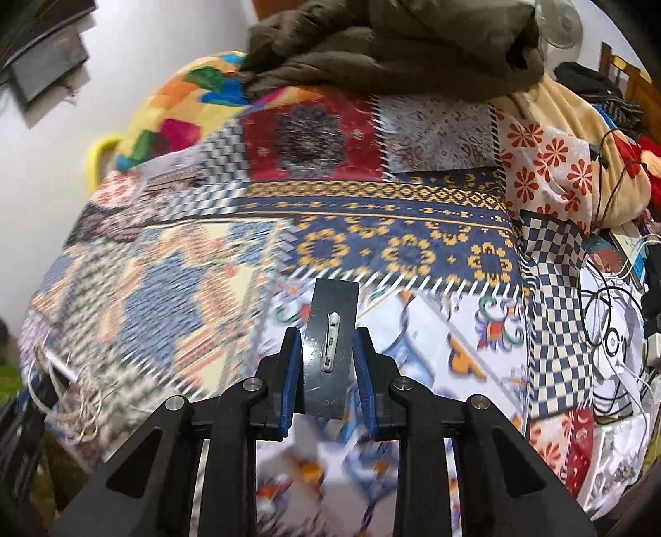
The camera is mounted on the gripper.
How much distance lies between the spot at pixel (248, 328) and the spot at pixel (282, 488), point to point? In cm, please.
About 12.5cm
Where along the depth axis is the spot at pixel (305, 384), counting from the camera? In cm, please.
About 11.2cm
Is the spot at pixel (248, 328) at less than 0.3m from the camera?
Yes
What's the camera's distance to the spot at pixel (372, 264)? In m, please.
About 0.198m
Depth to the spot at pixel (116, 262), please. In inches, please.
About 11.1in
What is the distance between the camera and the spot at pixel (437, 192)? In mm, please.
About 225mm
